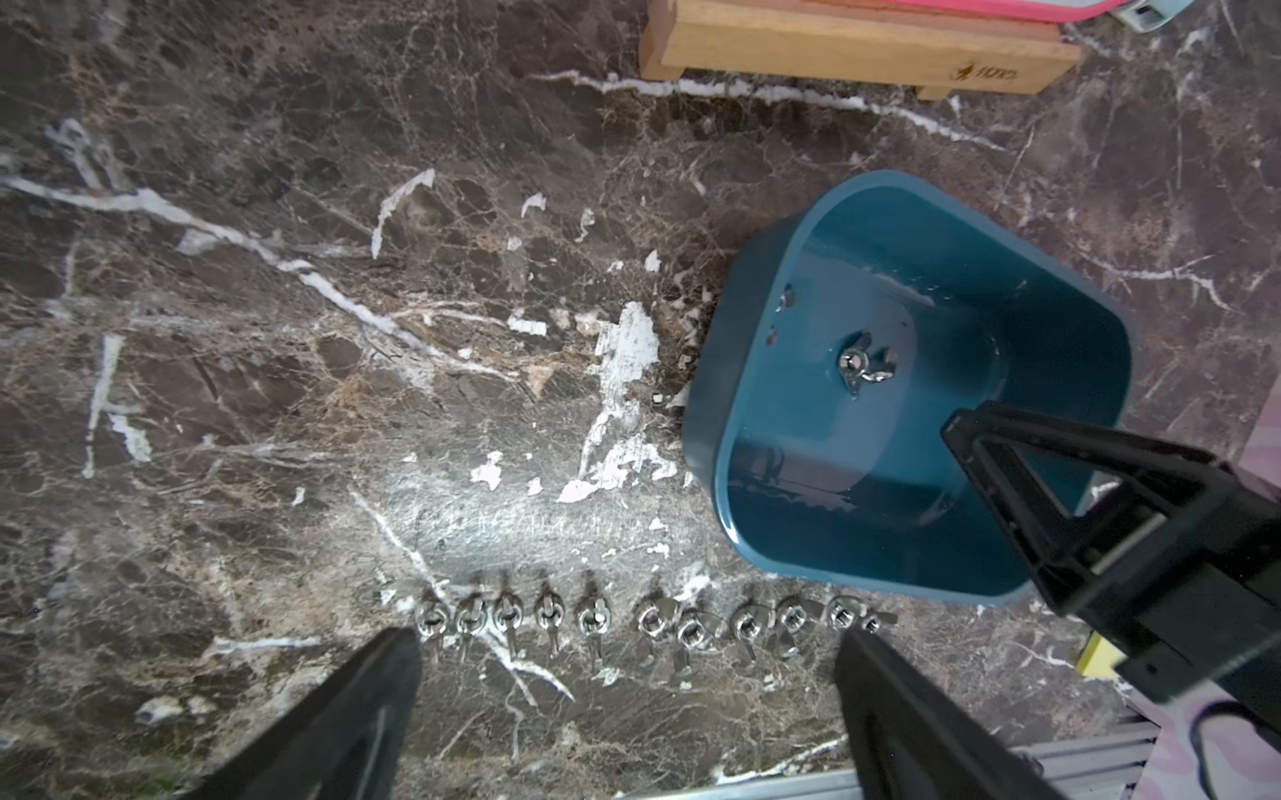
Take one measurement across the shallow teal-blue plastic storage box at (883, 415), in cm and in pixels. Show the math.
True size ≈ 16.7 cm
Edge pixels: (795, 575), (991, 222)
Apparent size = √((991 − 795)² + (575 − 222)²) = 404 px
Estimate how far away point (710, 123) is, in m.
0.21
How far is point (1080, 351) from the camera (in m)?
0.26
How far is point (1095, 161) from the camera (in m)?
0.29
